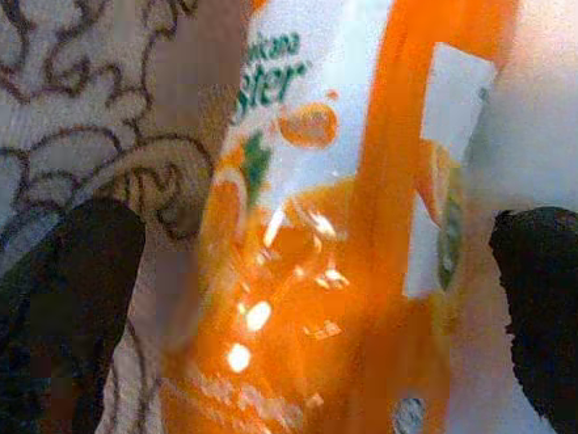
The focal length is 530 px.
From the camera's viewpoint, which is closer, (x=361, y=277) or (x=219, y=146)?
(x=361, y=277)

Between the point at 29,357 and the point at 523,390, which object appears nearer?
the point at 29,357

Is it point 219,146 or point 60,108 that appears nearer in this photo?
point 60,108

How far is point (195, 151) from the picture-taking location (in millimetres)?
115

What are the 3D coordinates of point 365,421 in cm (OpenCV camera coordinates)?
(1.2, 3.2, 8.5)

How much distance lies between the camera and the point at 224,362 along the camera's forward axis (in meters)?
0.084

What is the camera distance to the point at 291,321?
8.0 cm

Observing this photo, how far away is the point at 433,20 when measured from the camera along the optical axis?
0.083 metres

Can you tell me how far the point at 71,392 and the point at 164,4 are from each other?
0.068 m

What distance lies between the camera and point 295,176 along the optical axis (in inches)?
3.32

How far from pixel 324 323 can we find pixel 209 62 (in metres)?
0.061

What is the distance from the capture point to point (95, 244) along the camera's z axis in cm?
8.4

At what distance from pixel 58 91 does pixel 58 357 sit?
0.144 feet

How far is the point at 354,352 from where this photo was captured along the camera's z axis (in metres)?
0.081

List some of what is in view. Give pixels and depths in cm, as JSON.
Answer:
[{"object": "orange juice bottle", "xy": [347, 215], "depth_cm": 8.3}]

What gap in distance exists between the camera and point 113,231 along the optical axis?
8.9 centimetres

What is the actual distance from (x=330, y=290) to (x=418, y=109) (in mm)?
32

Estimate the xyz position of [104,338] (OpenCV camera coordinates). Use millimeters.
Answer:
(-27, 18, 80)
